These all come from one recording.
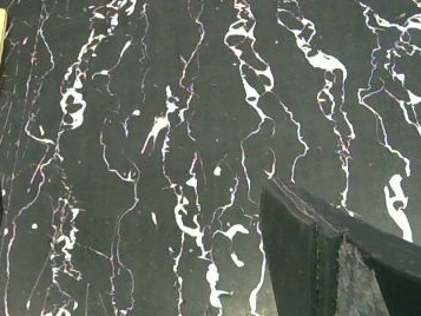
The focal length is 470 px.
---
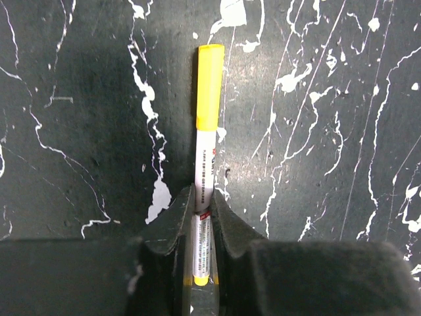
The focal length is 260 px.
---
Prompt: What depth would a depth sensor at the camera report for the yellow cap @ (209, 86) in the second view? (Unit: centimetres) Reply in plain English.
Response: The yellow cap @ (209, 86) in the second view sits 11.9 cm from the camera.

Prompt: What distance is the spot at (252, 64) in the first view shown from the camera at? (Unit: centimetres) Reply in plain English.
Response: The camera sees the spot at (252, 64) in the first view shown at a depth of 38.7 cm.

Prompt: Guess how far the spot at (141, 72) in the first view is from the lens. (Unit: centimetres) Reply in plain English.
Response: As far as I can tell, the spot at (141, 72) in the first view is 40.6 cm from the camera.

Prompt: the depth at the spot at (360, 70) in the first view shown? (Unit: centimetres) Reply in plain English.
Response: The image puts the spot at (360, 70) in the first view shown at a depth of 36.6 cm.

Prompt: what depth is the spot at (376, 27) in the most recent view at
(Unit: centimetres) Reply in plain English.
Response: From where the picture was taken, the spot at (376, 27) in the most recent view is about 14.0 cm away.

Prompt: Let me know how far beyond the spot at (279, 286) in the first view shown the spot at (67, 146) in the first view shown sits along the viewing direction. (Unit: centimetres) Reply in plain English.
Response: The additional distance from the camera to the spot at (67, 146) in the first view shown, beyond the spot at (279, 286) in the first view shown, is 25.7 cm.

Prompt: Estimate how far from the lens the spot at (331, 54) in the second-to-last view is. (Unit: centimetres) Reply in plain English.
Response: Measured from the camera, the spot at (331, 54) in the second-to-last view is 37.6 cm away.

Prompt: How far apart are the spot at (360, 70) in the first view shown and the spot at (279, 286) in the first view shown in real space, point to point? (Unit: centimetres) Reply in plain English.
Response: Going straight from the spot at (360, 70) in the first view shown to the spot at (279, 286) in the first view shown covers 27.1 cm.

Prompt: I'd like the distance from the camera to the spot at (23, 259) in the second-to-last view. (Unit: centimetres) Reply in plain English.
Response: The spot at (23, 259) in the second-to-last view lies at roughly 35.7 cm from the camera.

